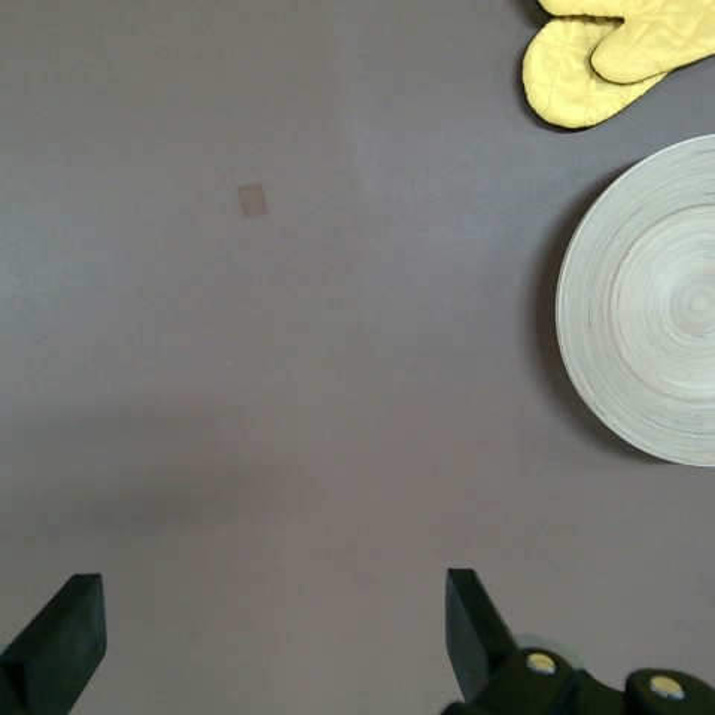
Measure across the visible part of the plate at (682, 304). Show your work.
Real size ≈ 28.6 cm
Opposite edges: (671, 148), (671, 461)
Size in the image = 461 - 148 = 313 px
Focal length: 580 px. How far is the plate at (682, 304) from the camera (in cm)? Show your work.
Distance = focal length × real size / size in the image = 580 × 28.6 / 313 = 53.0 cm
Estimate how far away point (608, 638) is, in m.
0.59
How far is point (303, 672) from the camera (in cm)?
60.2
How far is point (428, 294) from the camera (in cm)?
55.2
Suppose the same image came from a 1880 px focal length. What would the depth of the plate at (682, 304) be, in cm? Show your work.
Distance = focal length × real size / size in the image = 1880 × 28.6 / 313 = 171.8 cm
